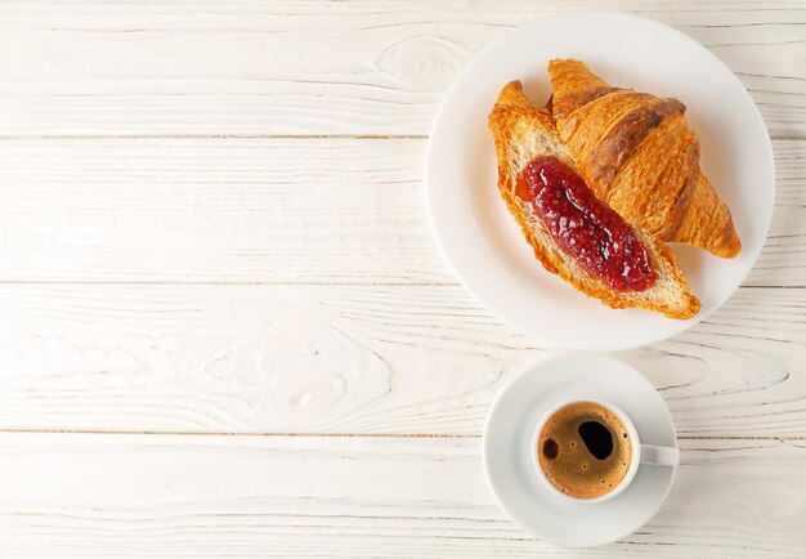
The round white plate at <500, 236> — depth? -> 76.8 cm
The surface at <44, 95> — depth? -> 80.8 cm
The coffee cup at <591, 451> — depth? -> 76.0 cm
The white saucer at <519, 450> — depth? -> 76.6 cm
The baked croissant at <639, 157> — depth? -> 71.9 cm
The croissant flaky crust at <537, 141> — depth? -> 75.1 cm
